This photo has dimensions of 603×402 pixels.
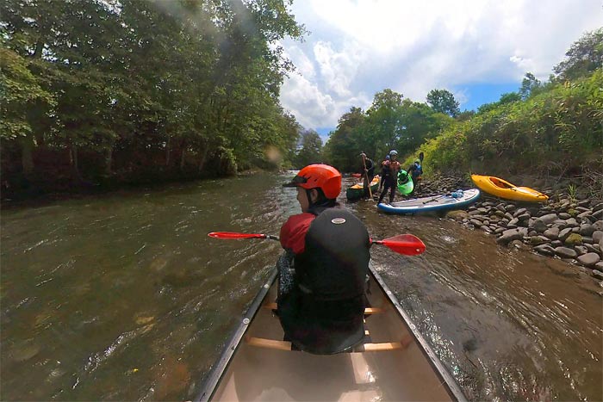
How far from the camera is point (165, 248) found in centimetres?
572

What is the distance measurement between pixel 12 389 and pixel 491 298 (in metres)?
6.06

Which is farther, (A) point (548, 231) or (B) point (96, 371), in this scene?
(A) point (548, 231)

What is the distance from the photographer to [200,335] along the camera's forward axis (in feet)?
10.3

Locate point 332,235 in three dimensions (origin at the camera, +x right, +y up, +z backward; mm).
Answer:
(228, -250, -1805)

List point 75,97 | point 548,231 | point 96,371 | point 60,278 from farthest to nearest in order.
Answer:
point 75,97, point 548,231, point 60,278, point 96,371

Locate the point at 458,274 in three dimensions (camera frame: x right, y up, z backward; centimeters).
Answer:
(305, -142, -481)

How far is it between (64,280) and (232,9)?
18413 millimetres

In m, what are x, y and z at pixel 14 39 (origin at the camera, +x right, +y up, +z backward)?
(-8.90, 5.02, -7.70)

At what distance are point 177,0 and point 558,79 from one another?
32.8 m

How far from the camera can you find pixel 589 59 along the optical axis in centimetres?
2439

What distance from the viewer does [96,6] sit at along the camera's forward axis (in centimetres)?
1008

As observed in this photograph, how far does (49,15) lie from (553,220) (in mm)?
17183

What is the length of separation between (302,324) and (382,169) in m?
8.96

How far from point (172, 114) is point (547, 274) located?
15.5m

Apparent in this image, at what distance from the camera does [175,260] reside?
16.8 feet

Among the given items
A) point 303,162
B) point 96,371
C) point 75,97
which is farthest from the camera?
point 303,162

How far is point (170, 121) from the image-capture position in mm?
13414

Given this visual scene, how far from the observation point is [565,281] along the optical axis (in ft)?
14.4

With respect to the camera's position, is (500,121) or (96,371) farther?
(500,121)

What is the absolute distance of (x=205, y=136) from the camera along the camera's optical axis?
56.0 feet

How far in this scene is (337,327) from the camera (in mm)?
1959

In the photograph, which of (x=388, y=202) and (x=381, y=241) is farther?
(x=388, y=202)
